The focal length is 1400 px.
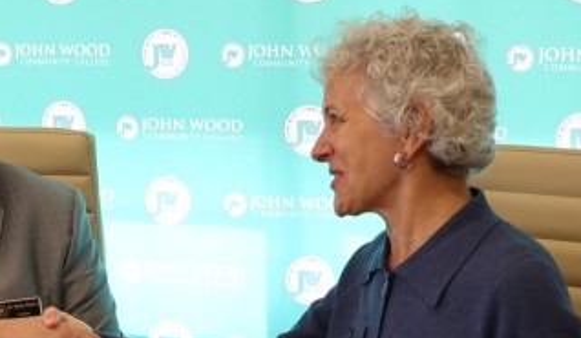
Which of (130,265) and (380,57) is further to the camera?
(130,265)

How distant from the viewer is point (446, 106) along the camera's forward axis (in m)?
2.14

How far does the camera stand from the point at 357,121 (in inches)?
86.7

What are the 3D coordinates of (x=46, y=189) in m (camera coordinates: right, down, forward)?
(-0.47, 0.04, 2.66)

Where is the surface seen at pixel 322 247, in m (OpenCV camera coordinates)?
(0.09, 0.22, 3.86)

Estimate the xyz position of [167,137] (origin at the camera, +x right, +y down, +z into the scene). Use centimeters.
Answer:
(-35, -9, 394)

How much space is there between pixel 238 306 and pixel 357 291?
5.51 feet

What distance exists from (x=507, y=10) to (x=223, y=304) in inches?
44.2

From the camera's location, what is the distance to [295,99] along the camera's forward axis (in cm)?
383

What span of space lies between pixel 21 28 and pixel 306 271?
108 cm

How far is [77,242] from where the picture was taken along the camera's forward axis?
8.69 ft

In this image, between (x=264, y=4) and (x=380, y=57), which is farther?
(x=264, y=4)

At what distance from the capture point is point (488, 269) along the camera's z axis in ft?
6.79

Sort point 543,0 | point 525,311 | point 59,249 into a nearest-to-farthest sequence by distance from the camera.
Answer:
point 525,311 < point 59,249 < point 543,0

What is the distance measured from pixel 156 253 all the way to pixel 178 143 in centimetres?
33

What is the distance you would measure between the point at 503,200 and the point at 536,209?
0.06 metres

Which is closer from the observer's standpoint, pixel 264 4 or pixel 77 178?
pixel 77 178

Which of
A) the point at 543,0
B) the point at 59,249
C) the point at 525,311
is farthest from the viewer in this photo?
the point at 543,0

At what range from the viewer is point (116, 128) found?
398 cm

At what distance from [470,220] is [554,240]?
36 centimetres

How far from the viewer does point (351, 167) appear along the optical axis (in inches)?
86.8

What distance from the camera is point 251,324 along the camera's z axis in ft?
12.9

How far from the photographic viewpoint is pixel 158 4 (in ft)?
12.9
